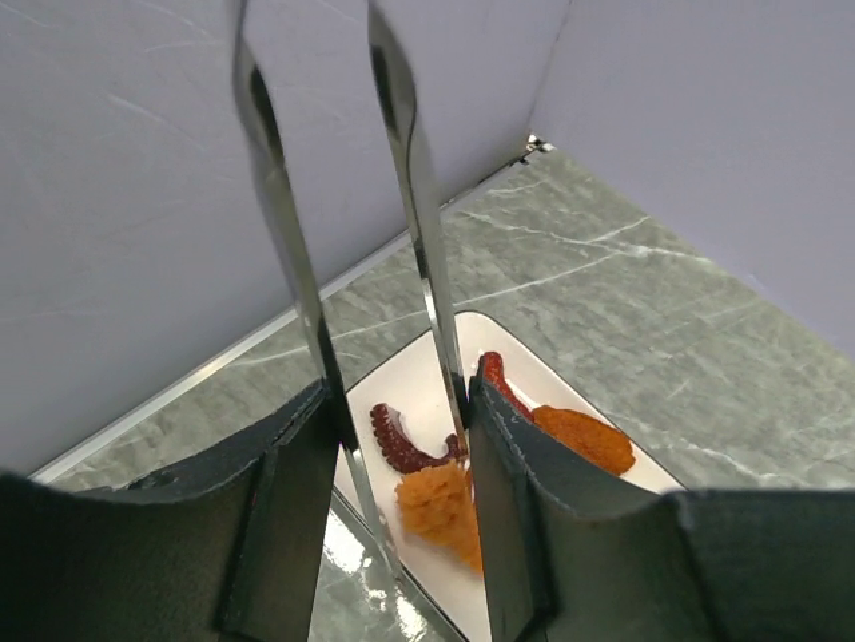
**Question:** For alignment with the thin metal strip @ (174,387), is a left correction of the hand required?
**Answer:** Yes

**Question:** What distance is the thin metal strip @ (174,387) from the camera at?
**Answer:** 34.6 cm or so.

